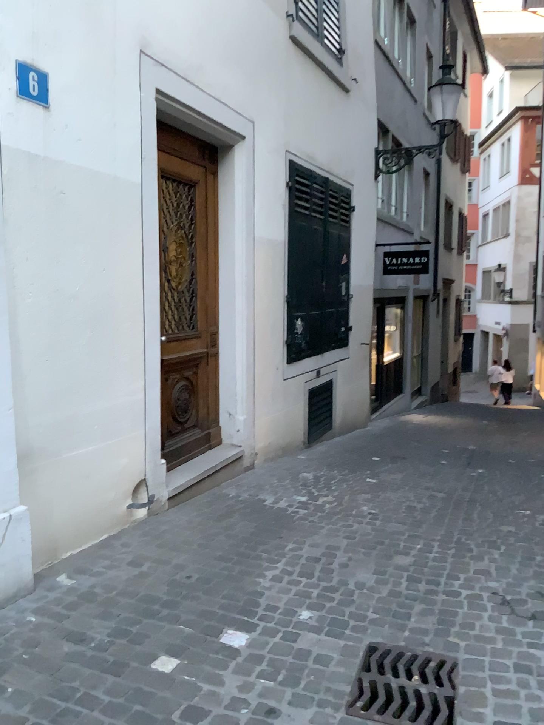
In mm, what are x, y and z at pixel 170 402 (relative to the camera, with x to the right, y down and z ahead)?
(-750, 354, 4508)

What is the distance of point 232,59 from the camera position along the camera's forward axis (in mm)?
4523

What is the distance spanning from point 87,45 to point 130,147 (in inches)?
22.7

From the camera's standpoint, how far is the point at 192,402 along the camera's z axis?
485 cm

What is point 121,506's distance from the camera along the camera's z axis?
3697 millimetres

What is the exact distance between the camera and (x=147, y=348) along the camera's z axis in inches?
148

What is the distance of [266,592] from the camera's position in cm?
299

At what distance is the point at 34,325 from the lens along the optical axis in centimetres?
289

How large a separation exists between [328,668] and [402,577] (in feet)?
3.06

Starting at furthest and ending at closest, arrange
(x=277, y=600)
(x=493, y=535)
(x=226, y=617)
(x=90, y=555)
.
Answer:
(x=493, y=535), (x=90, y=555), (x=277, y=600), (x=226, y=617)

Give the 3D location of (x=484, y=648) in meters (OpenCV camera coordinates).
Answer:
(0.89, 1.22, 2.52)

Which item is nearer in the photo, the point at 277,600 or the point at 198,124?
the point at 277,600

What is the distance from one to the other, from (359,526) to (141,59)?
3.20 metres

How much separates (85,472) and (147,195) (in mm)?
1678

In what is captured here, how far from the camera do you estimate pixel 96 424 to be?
3412 millimetres

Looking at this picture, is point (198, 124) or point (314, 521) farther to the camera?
point (198, 124)

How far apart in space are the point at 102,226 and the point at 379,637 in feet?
8.15

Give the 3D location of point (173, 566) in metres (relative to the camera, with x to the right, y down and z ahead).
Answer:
(-0.52, 1.12, 3.21)

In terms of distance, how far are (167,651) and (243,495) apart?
212 cm

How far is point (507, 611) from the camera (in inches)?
111

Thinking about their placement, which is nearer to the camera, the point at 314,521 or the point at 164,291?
the point at 314,521

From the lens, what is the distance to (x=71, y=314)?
3.14m

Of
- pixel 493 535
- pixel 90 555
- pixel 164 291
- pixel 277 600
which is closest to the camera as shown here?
pixel 277 600
